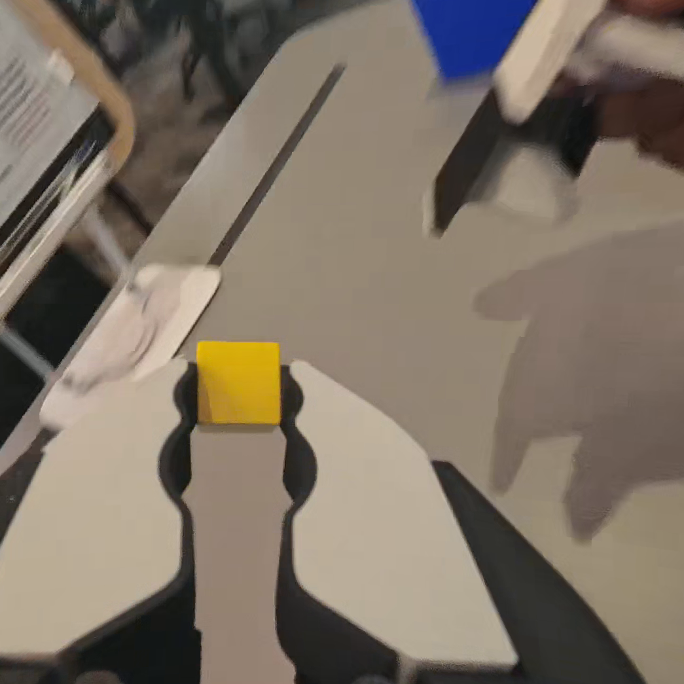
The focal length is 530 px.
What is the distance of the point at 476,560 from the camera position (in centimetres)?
7.7

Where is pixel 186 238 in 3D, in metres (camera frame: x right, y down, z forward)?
(-0.199, -0.125, 0.653)

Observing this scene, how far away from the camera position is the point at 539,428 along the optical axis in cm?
33.1

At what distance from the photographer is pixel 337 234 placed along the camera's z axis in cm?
52.9

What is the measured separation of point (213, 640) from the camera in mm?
311

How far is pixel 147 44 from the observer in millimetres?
4464

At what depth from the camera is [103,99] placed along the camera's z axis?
0.484 metres

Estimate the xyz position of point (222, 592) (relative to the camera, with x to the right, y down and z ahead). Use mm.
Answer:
(-82, 172, 331)

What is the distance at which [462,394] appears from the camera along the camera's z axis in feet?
1.196

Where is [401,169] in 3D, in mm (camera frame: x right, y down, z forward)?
(48, -158, 549)

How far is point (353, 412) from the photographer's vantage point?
0.354ft

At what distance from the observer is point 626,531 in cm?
28.0
